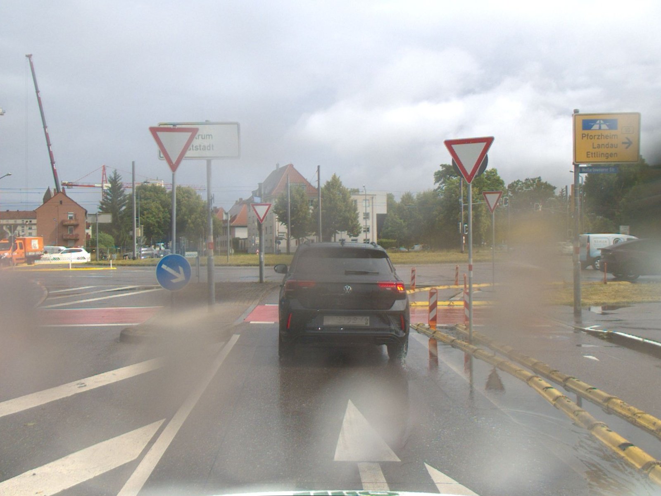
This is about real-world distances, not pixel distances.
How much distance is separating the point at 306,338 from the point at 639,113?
10.9 m

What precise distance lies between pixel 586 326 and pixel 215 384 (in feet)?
27.5

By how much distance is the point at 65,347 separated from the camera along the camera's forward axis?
10.5 meters

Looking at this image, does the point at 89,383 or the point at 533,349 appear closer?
the point at 89,383

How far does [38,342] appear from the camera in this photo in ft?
35.8

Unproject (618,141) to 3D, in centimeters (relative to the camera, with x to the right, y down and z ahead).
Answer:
(656, -232, 1541)

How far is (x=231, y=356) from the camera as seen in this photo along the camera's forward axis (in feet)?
29.5

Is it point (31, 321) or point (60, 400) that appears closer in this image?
point (60, 400)

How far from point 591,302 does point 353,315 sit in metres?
11.7

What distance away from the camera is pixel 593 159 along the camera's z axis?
1543cm

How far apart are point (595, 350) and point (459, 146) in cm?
376

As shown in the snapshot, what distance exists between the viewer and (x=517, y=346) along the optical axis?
1016cm

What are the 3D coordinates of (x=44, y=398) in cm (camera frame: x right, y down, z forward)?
(-293, 148, 678)

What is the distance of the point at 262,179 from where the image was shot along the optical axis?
601 inches

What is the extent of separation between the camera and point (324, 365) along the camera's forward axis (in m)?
8.35

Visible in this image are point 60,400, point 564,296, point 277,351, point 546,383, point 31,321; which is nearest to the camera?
point 60,400

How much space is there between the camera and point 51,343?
1106cm

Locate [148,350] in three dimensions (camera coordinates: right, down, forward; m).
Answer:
(-2.92, 1.57, 10.61)

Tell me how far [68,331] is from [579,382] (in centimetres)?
916

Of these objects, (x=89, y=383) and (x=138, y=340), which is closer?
(x=89, y=383)

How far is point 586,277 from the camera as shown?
80.2ft

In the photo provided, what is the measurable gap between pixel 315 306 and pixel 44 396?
329 cm

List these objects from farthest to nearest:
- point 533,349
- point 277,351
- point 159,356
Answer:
point 533,349, point 159,356, point 277,351
